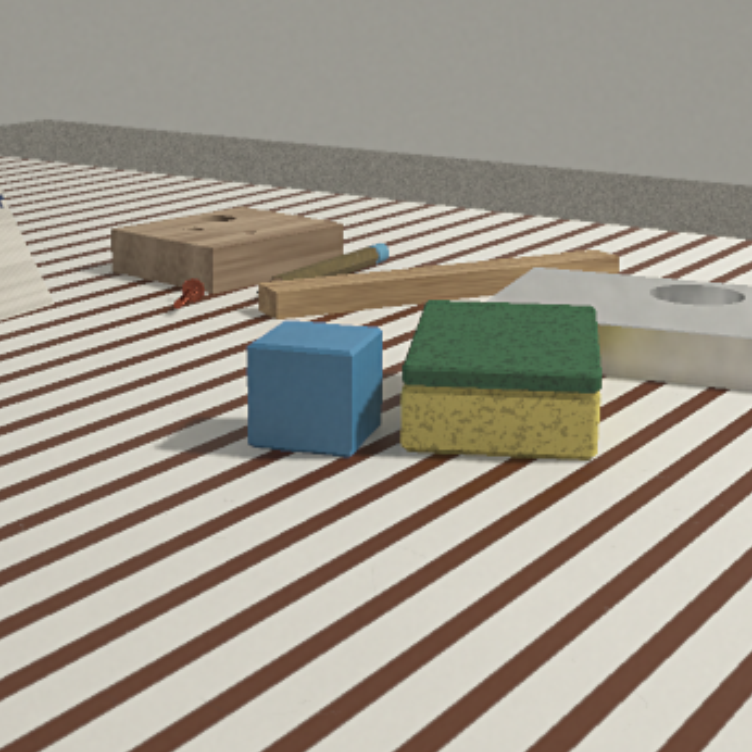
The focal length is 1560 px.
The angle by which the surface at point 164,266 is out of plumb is 0 deg.
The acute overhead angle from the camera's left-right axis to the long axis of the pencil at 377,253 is 60 deg.
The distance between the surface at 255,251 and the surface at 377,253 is 7 centimeters.
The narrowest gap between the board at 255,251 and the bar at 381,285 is 4 centimeters.
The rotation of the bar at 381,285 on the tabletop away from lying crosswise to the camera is 28 deg.
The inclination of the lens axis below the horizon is 16 deg.
